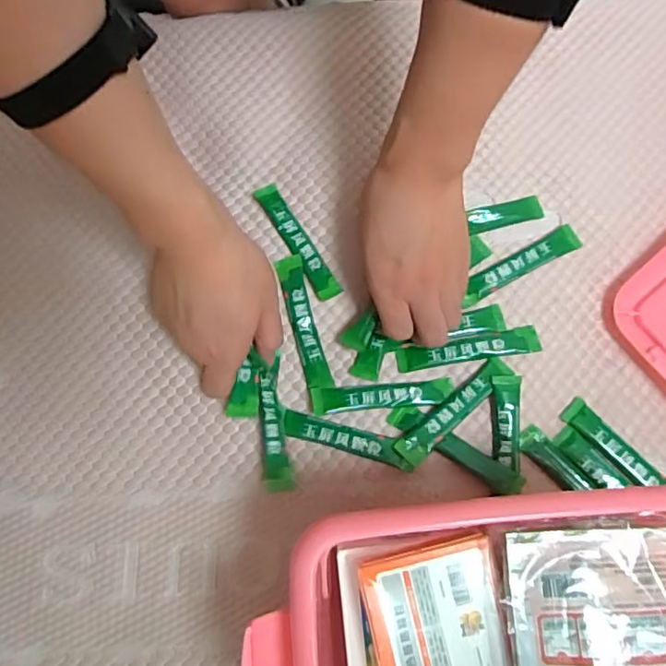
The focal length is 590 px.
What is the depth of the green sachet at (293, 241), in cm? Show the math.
Endpoints: (261, 187), (333, 298)
Physical span ≈ 11.4 cm
Span in the image = sqrt((333 - 261)^2 + (298 - 187)^2) = 132 px
Distance = focal length * physical span / span in the image = 590 * 11.4 / 132 = 51.0 cm
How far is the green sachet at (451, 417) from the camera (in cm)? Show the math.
Endpoints: (401, 458), (500, 361)
Physical span ≈ 11.2 cm
Span in the image = sqrt((500 - 401)^2 + (458 - 361)^2) = 139 px
Distance = focal length * physical span / span in the image = 590 * 11.2 / 139 = 47.5 cm
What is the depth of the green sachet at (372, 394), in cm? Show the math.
Endpoints: (310, 402), (452, 390)
Physical span ≈ 11.6 cm
Span in the image = sqrt((452 - 310)^2 + (402 - 390)^2) = 143 px
Distance = focal length * physical span / span in the image = 590 * 11.6 / 143 = 47.9 cm
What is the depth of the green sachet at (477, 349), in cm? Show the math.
Endpoints: (396, 360), (538, 338)
Physical span ≈ 11.9 cm
Span in the image = sqrt((538 - 396)^2 + (360 - 338)^2) = 144 px
Distance = focal length * physical span / span in the image = 590 * 11.9 / 144 = 48.8 cm
